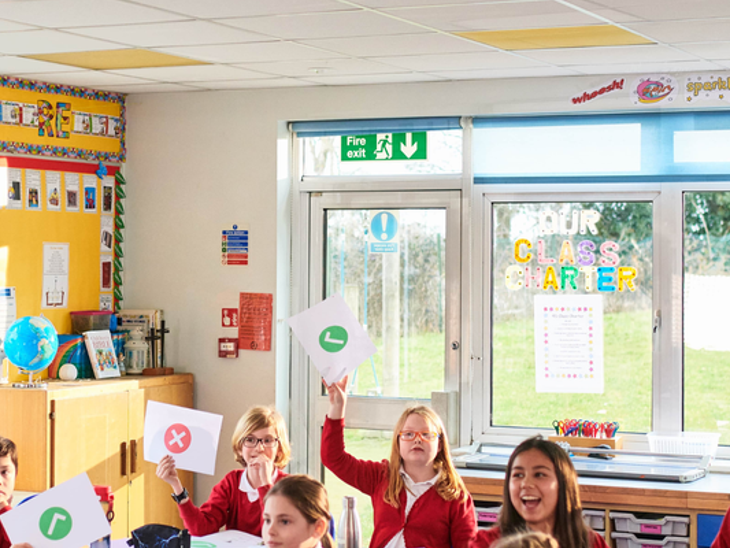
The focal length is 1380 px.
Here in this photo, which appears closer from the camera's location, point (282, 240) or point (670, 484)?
point (670, 484)

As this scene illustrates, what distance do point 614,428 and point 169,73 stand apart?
8.94 ft

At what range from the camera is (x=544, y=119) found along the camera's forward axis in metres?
6.86

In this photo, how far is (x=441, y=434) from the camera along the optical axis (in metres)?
4.85

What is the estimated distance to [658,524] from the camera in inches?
234

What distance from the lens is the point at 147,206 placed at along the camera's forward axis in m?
7.53

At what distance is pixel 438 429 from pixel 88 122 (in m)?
3.26

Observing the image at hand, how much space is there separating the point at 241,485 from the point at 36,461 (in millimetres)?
1528

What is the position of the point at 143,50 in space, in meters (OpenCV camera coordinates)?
(-0.95, -0.96, 5.97)

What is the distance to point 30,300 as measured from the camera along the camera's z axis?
6856 mm

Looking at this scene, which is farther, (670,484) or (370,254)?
(370,254)

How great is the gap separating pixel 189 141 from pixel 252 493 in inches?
110

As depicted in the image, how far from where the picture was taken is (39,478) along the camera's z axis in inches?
249

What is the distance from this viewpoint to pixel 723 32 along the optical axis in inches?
213

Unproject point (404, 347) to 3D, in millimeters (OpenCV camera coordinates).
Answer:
(203, 379, 7133)

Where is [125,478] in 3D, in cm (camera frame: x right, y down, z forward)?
(-121, 103, 687)

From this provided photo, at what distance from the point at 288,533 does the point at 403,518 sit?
1.37 metres

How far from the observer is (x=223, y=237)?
7.36 meters

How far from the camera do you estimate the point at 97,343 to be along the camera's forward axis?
6998 mm

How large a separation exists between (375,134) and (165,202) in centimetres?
122
